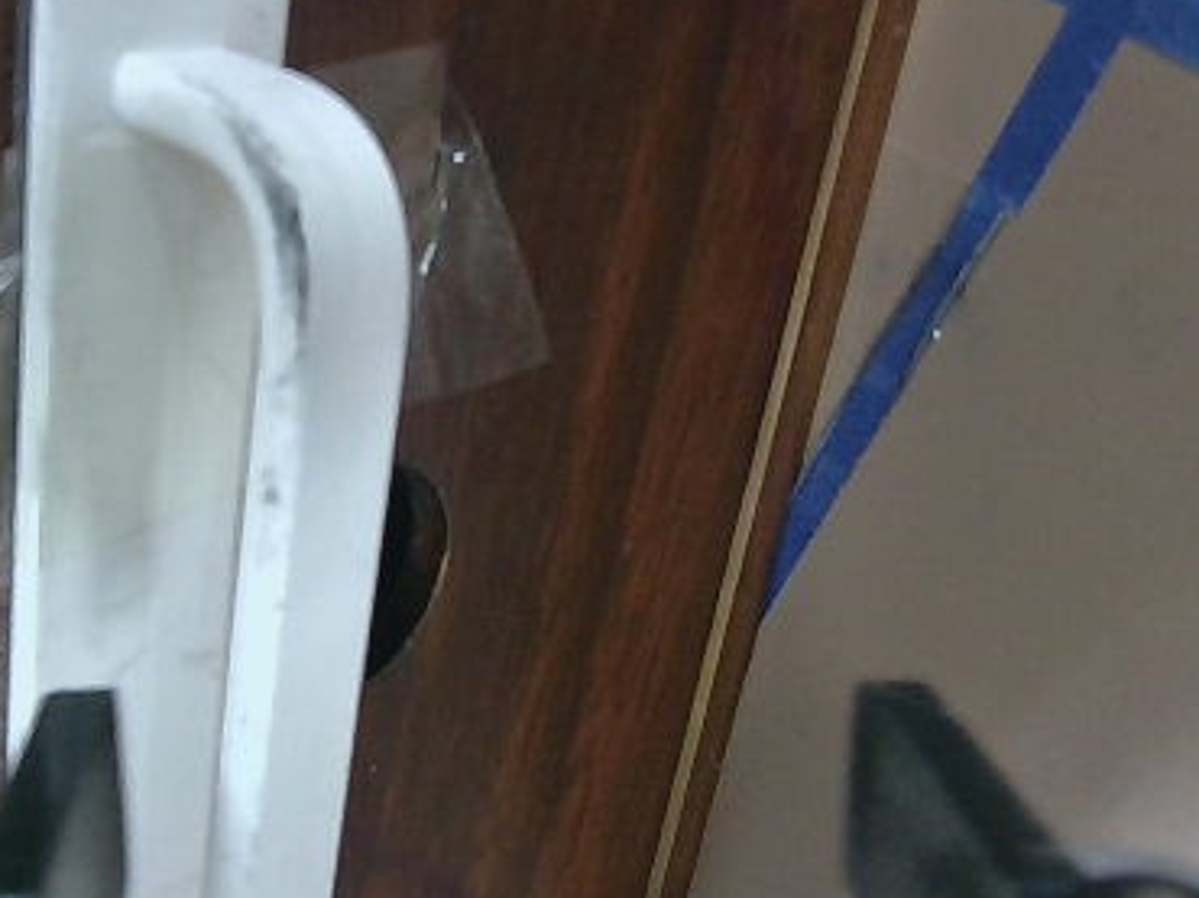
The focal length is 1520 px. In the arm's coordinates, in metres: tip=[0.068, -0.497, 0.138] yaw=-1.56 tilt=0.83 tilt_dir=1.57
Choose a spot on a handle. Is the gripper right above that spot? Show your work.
Handle: pixel (254, 533)
Going straight down, the gripper lands at: (1078, 480)
Offset right in the picture ≈ -0.004 m
Offset up in the picture ≈ 0.026 m (as if seen from straight overhead; perspective puts the point's pixel below the landing spot)
Picture right, in the arm's axes = (cos(yaw), sin(yaw)) = (cos(-1.56), sin(-1.56)) = (0.011, -1.000)
Picture up, in the arm's axes = (-sin(yaw), cos(yaw)) = (1.000, 0.011)
Move = offset right × picture right + offset up × picture up = -0.004 × (0.011, -1.000) + 0.026 × (1.000, 0.011) = (0.026, 0.004) m
Target = tip + move = (0.068, -0.497) + (0.026, 0.004) = (0.094, -0.493) m
Distance to move = √(0.026² + 0.004²) = 0.026 m
Lined up (within 0.02 m)? 0.026 ≥ 0.02, so no
